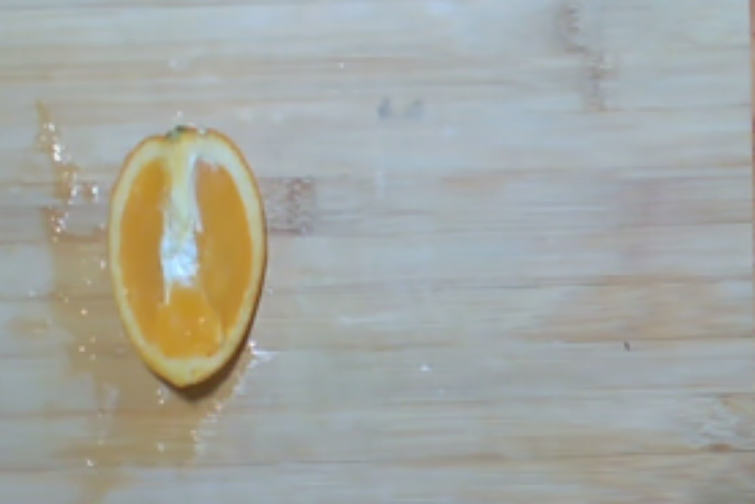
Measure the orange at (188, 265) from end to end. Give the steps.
Actual size ≈ 7.9 cm
Edge pixels: (188, 126), (188, 388)
Size in pixels = 388 − 126 = 262 px
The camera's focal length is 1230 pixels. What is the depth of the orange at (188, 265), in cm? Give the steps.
Distance = focal length × actual size ÷ size in pixels = 1230 × 7.9 ÷ 262 = 37.1 cm
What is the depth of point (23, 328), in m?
0.409
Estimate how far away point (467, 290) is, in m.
0.408
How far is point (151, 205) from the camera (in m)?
0.377
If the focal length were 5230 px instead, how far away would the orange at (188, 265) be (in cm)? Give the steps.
Distance = focal length × actual size ÷ size in pixels = 5230 × 7.9 ÷ 262 = 157.7 cm
